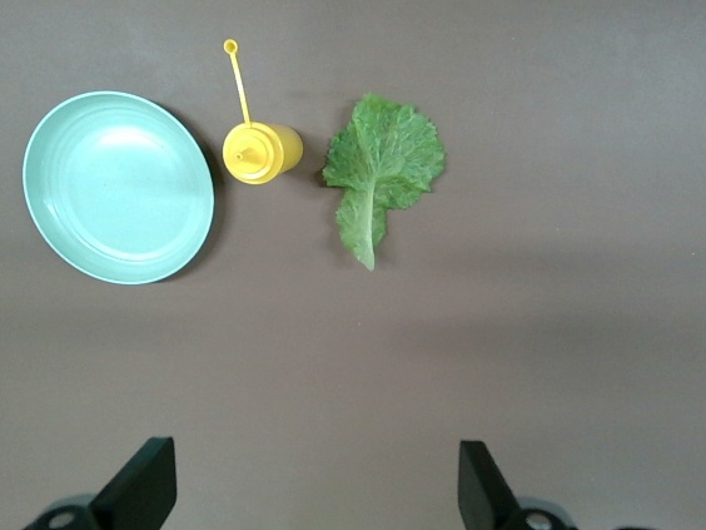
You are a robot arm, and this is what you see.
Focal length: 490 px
Prompt: Is your hand currently to the left of the green lettuce leaf?
Response: Yep.

Prompt: The green lettuce leaf stays where it is. Does the yellow squeeze bottle need to be moved left or right to reach it?
Response: Right.

